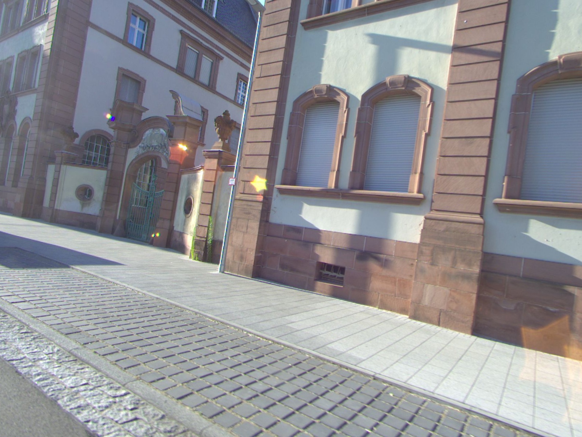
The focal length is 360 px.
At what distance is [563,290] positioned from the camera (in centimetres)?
574

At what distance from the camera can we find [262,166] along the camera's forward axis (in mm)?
9922

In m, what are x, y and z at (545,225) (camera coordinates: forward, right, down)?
(6.06, 4.47, 0.12)

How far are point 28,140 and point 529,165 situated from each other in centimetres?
2347

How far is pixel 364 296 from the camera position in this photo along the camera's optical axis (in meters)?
7.82

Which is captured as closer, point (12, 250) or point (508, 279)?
point (508, 279)

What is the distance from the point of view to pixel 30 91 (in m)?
20.9

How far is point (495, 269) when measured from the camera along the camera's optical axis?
6.41m

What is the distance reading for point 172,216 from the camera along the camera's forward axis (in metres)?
14.4

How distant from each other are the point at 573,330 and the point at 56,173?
21405 mm

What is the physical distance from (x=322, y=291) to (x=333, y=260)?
0.75m

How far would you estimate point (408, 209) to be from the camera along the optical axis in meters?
7.54

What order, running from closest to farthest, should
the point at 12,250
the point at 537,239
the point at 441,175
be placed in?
the point at 537,239 → the point at 441,175 → the point at 12,250

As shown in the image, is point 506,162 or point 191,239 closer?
point 506,162

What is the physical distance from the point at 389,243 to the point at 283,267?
289 centimetres

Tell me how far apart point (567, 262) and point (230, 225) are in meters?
7.54

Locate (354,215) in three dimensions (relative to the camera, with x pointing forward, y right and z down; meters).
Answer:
(8.31, 1.49, -0.07)

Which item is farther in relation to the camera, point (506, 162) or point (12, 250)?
point (12, 250)

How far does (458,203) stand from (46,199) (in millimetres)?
20432

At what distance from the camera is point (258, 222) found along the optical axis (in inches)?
379

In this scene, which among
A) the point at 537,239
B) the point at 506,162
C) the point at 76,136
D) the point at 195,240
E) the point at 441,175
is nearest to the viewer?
the point at 537,239

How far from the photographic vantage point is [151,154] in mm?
16545

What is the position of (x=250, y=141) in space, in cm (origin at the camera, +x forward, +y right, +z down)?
(1032, -115, -209)
